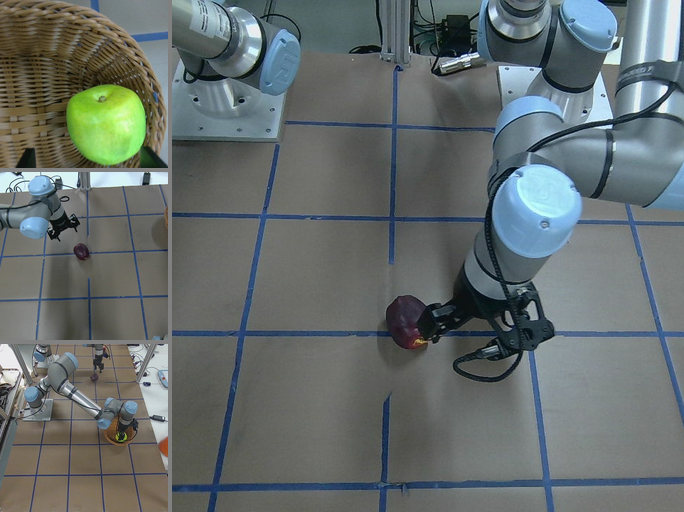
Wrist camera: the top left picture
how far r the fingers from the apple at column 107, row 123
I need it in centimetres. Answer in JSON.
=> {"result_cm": 3.3}
